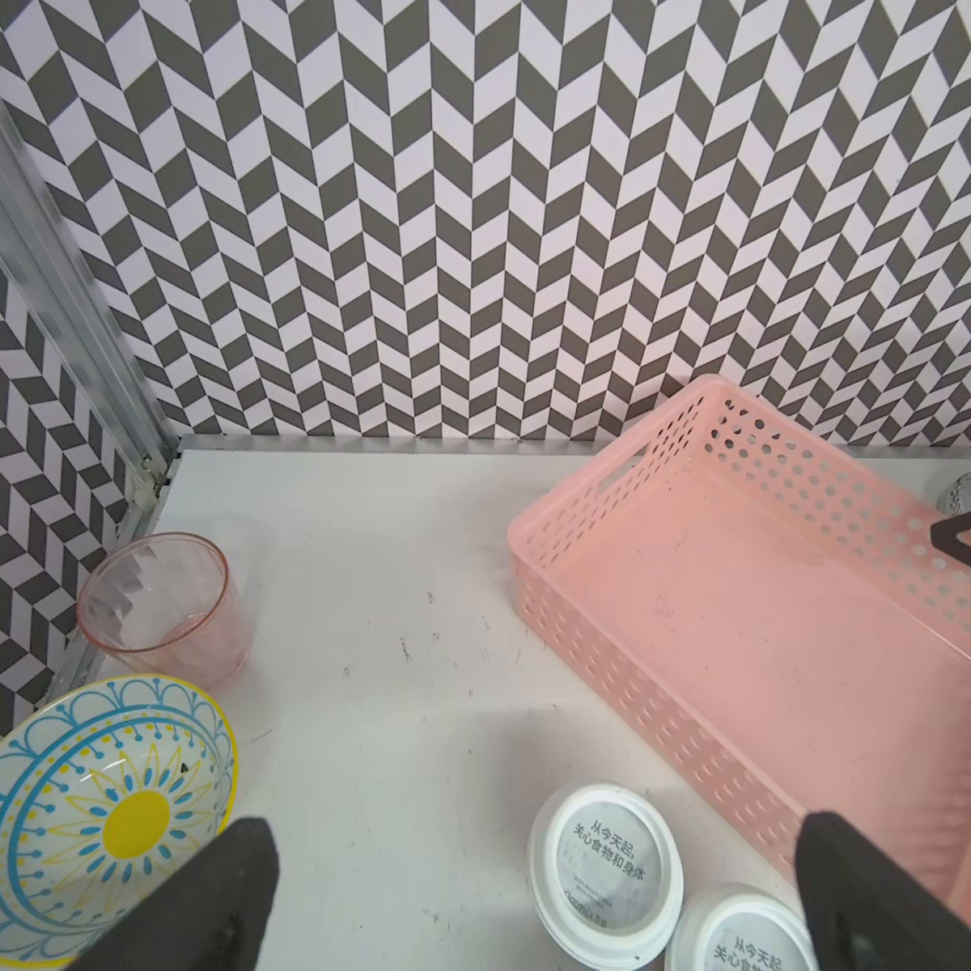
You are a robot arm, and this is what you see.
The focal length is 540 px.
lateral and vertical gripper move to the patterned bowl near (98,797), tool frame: Left 8.6 inches and down 6.9 inches.
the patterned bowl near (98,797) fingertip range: 12.3 inches.
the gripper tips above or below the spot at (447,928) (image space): Above.
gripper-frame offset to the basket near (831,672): Right 9.7 inches, down 7.6 inches and forward 9.7 inches.
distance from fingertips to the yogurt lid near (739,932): 8.5 inches.
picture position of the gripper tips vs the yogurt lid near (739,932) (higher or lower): Higher.
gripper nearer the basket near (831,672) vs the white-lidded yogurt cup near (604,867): The white-lidded yogurt cup.
